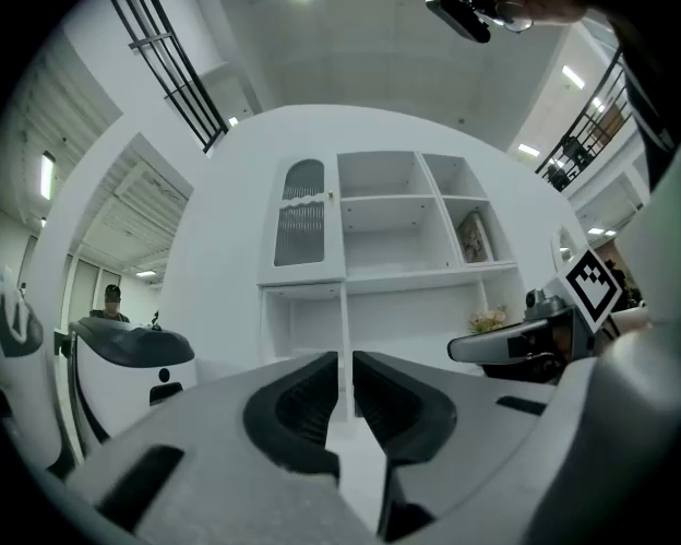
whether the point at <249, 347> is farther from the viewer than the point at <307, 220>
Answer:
Yes
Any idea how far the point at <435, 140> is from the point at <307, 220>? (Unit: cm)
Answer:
Looks like 144.3 centimetres.
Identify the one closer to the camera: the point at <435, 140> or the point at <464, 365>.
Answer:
Closer: the point at <464, 365>
